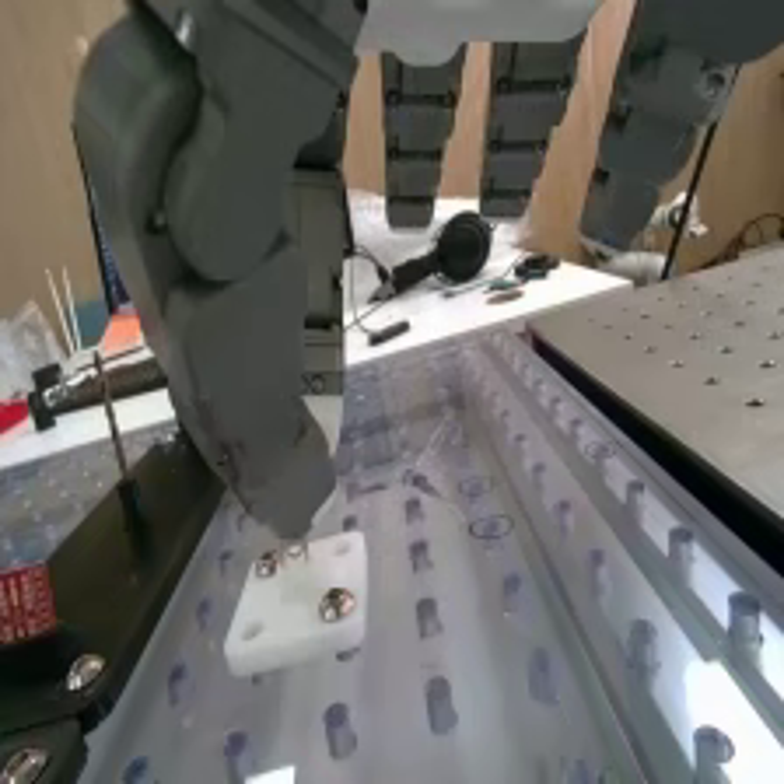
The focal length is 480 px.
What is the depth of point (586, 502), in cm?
16.1
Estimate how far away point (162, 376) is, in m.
0.810
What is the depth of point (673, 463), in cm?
18.7
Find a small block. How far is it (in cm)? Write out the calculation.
Pixel: (281, 614)
Endpoints: (231, 617), (365, 589)
Apparent size = √((365 − 231)² + (617 − 589)²) = 137 px
Real size ≈ 4.1 cm
Depth = focal length × real size / apparent size = 480 × 4.1 / 137 = 14.4 cm
